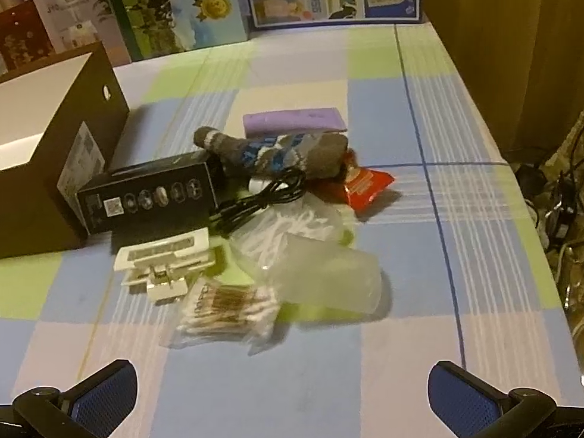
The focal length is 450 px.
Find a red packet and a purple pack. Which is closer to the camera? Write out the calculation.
Red packet: pixel (365, 187), depth ≈ 38.9 cm
Purple pack: pixel (293, 121), depth ≈ 47.0 cm
Comparison: 38.9 < 47.0
Closer: red packet
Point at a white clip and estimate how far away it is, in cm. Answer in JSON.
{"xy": [165, 263], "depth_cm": 35.1}
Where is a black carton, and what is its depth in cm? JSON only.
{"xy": [150, 197], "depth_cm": 37.6}
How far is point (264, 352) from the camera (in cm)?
32.5
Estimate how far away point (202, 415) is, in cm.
29.9
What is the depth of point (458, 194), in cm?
39.7
